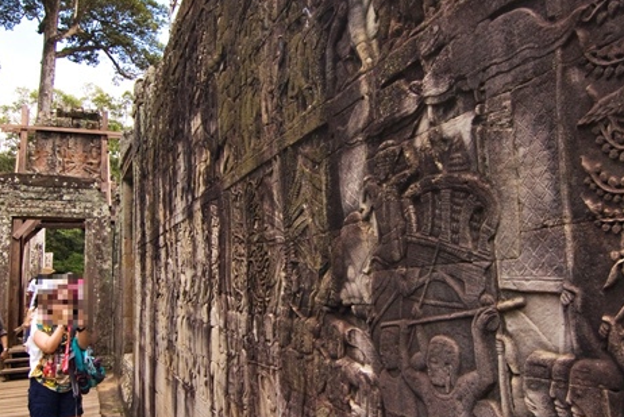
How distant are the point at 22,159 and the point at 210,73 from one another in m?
15.6

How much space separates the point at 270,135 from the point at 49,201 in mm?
13174

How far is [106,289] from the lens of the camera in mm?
14237

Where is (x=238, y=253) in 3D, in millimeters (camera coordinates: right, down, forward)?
(-512, 315, 3913)

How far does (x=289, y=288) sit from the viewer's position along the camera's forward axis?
3016 mm

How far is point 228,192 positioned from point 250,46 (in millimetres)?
1072

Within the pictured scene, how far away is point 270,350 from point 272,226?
2.43ft

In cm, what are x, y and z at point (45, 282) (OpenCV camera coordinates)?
(-254, 71, 547)

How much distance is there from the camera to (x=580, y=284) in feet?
4.15

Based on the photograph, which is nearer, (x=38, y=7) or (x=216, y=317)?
(x=216, y=317)

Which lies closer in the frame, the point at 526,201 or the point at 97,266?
the point at 526,201

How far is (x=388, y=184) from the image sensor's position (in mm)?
2031

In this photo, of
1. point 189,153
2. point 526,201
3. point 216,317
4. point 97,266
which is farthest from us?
point 97,266

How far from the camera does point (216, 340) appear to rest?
4430mm

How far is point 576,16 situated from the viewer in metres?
1.30

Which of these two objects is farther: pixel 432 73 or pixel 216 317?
pixel 216 317

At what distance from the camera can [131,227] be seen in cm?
1112

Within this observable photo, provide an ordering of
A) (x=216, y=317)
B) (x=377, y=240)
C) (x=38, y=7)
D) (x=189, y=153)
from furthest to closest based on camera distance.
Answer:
(x=38, y=7) → (x=189, y=153) → (x=216, y=317) → (x=377, y=240)

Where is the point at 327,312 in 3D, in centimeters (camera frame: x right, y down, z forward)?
(8, 49, 259)

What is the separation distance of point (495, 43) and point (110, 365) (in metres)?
13.8

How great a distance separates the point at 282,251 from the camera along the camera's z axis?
3128mm

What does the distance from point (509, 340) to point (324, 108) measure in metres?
1.49

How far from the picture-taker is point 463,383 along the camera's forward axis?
1.60 meters
